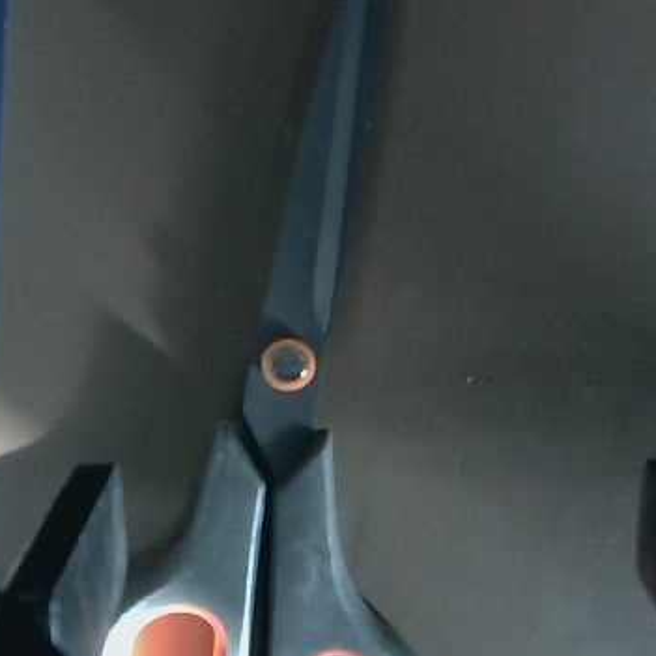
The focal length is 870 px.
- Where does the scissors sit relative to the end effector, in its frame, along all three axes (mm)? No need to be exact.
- 25 millimetres left, 38 millimetres down, 12 millimetres forward
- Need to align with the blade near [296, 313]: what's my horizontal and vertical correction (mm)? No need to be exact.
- 16 millimetres left, 26 millimetres up
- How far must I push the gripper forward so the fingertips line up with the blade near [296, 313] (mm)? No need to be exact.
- 17 millimetres
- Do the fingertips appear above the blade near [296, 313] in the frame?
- no
